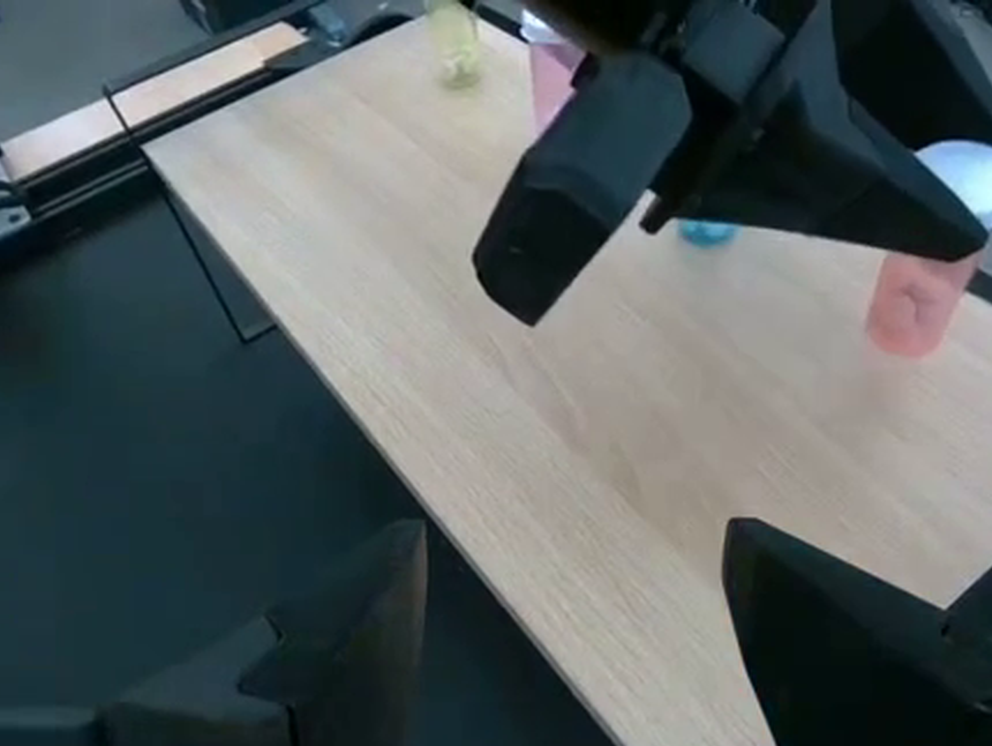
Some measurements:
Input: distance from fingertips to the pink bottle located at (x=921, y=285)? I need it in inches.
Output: 6.7 in
